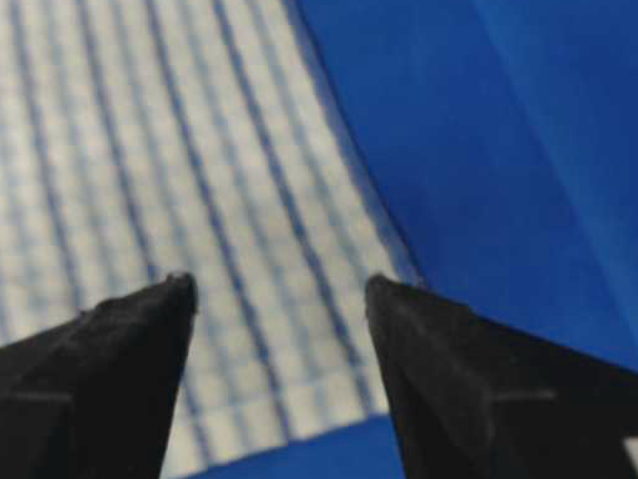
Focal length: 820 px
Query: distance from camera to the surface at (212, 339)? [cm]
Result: 27.8 cm
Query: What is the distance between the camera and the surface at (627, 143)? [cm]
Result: 30.7 cm
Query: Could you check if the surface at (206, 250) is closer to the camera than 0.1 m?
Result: No
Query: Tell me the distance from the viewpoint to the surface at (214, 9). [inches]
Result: 13.0 in
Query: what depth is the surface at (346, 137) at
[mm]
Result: 308 mm
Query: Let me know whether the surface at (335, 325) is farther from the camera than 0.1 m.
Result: Yes
